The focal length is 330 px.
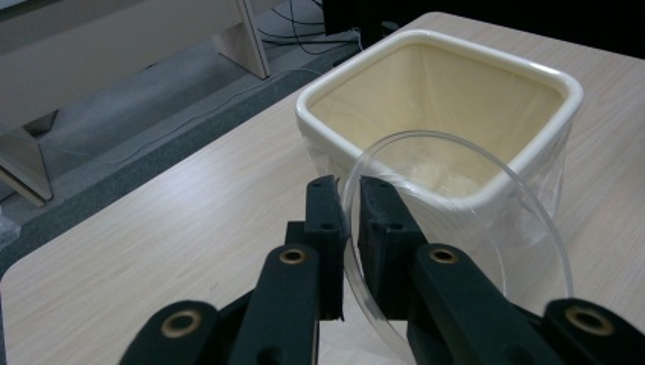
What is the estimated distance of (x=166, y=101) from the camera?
1857mm

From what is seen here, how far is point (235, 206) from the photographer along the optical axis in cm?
39.4

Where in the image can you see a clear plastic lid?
(457, 228)

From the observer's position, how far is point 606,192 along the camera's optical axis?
1.090ft

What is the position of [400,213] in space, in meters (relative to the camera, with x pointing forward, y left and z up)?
(0.087, -0.021, -0.008)

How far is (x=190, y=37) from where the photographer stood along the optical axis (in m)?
1.498

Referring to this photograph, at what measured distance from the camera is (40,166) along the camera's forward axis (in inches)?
61.27

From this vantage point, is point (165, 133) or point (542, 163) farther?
point (165, 133)

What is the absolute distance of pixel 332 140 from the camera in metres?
0.219

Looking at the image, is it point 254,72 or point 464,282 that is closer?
point 464,282

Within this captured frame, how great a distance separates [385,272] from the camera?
8.0 centimetres

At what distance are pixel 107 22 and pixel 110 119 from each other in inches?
27.34

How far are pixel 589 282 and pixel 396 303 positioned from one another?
293mm

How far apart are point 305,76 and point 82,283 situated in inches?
63.32

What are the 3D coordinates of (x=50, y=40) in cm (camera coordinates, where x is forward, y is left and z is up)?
(120.9, 100.2, 52.6)

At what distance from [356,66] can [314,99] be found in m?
0.051

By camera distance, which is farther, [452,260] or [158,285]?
[158,285]

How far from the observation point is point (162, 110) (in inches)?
70.97
